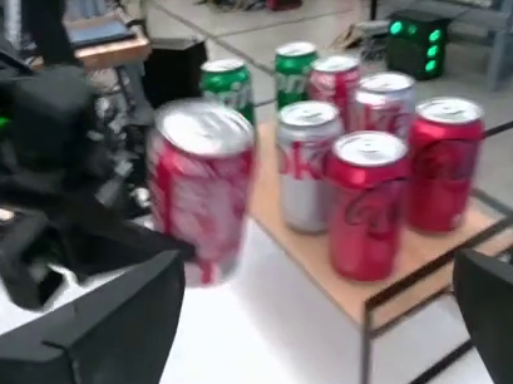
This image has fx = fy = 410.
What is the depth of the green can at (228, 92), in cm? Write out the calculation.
Physical size ≈ 6.3 cm
Opposite edges: (203, 95), (252, 90)
Size in the image = √((252 − 203)² + (95 − 90)²) = 49 px
Distance from the camera = focal length × physical size / size in the image = 410 × 6.3 / 49 = 52.7 cm
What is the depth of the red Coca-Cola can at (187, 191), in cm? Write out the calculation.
Physical size ≈ 5.8 cm
Opposite edges: (149, 187), (247, 198)
Size in the image = √((247 − 149)² + (198 − 187)²) = 99 px
Distance from the camera = focal length × physical size / size in the image = 410 × 5.8 / 99 = 24.0 cm
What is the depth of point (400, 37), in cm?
335.9
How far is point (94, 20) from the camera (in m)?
2.01
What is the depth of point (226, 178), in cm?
23.1
